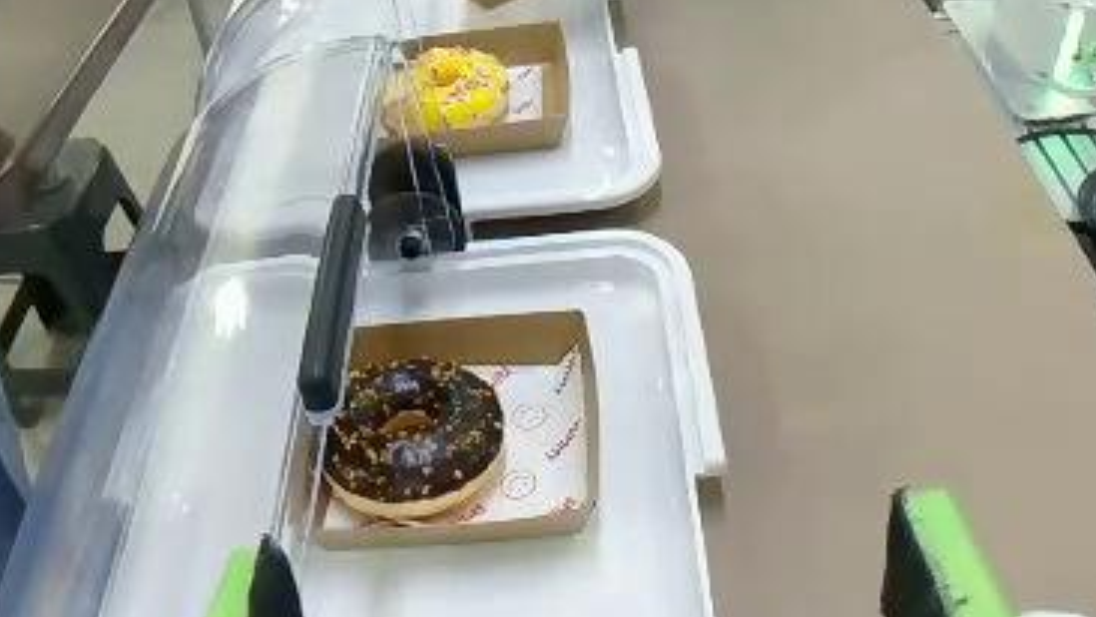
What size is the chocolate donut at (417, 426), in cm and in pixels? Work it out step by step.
Physical span: about 8.2 cm
Edges: (330, 440), (501, 440)
Span in pixels = 501 - 330 = 171 px
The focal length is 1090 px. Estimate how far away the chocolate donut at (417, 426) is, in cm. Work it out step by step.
Distance = focal length * physical span / span in pixels = 1090 * 8.2 / 171 = 52.3 cm
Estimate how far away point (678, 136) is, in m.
0.74
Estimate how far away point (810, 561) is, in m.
0.46
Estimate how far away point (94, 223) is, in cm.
171.7
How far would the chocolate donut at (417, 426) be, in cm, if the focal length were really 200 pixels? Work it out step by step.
Distance = focal length * physical span / span in pixels = 200 * 8.2 / 171 = 9.6 cm
